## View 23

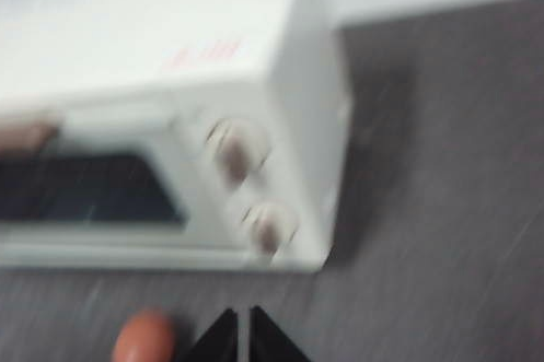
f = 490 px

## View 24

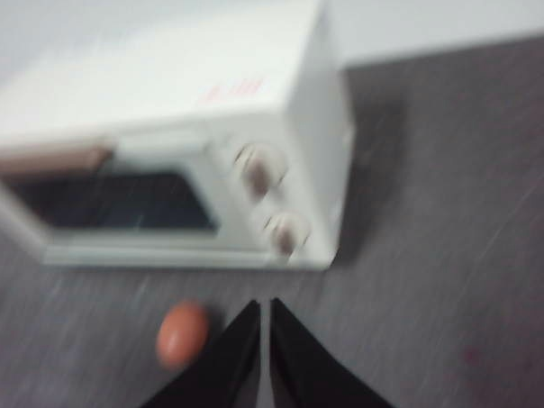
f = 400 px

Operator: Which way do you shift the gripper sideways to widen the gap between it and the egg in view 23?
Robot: right
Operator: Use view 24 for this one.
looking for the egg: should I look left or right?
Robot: left
